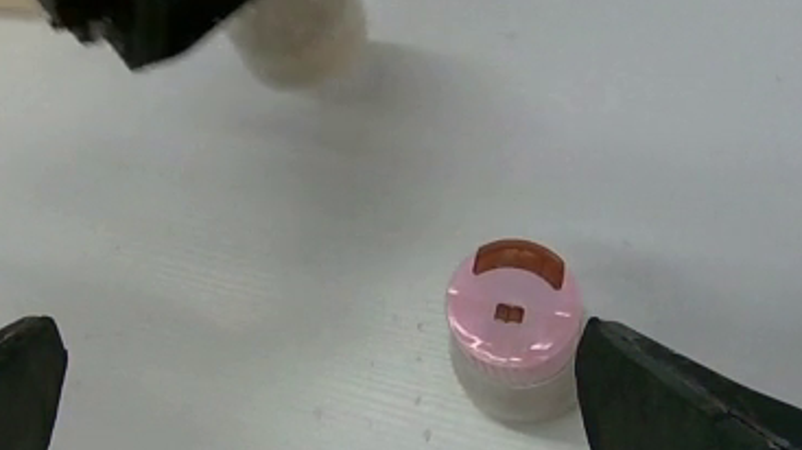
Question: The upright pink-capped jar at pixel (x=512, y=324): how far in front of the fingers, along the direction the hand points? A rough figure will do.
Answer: 8 centimeters

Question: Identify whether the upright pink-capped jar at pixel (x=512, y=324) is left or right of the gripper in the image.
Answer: right

